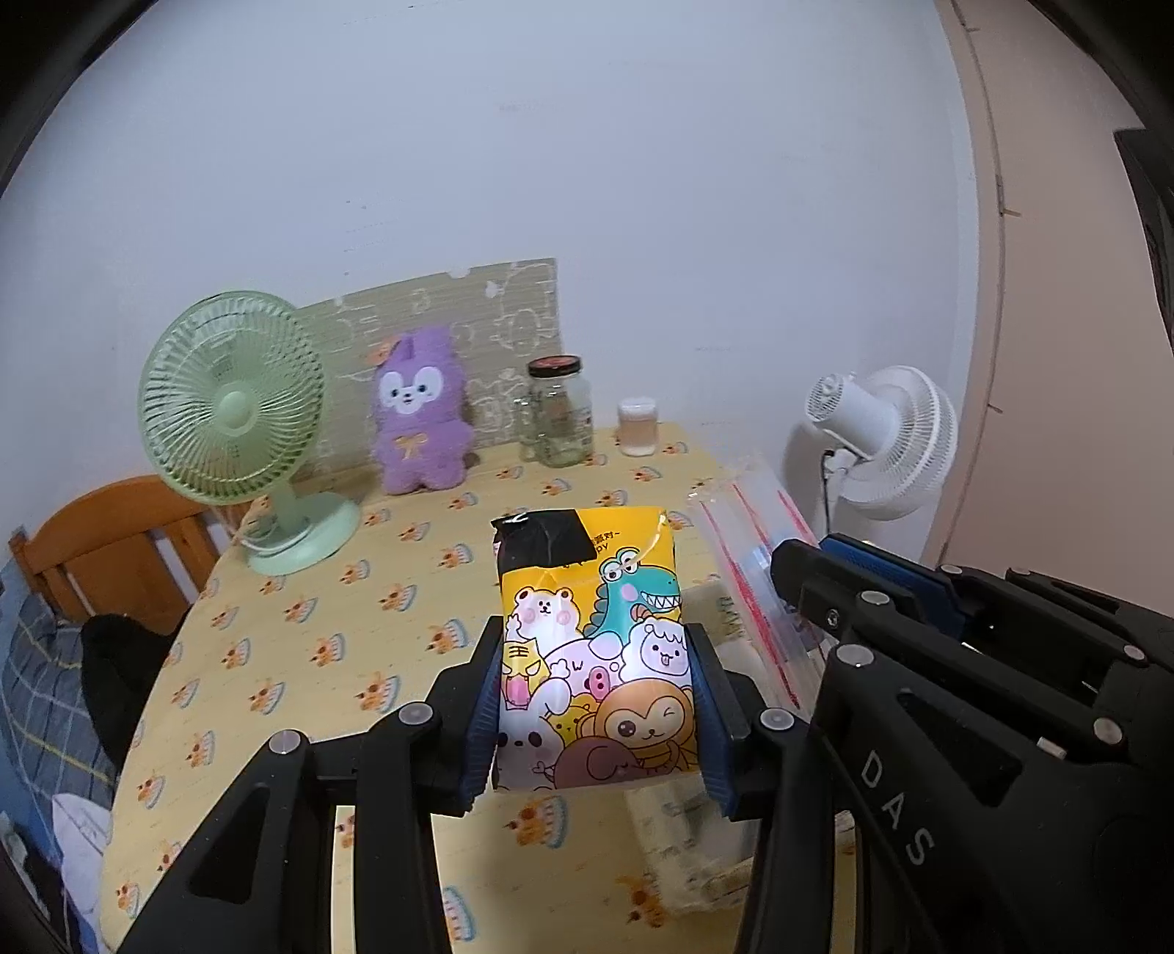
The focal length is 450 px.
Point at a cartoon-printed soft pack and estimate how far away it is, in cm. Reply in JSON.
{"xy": [596, 687], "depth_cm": 9.5}
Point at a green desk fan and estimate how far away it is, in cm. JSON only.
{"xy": [234, 382], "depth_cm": 30.5}
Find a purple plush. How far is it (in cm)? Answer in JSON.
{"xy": [422, 442], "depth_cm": 55.0}
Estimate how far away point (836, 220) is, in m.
0.618
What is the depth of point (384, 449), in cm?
55.6
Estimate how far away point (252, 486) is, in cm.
37.1
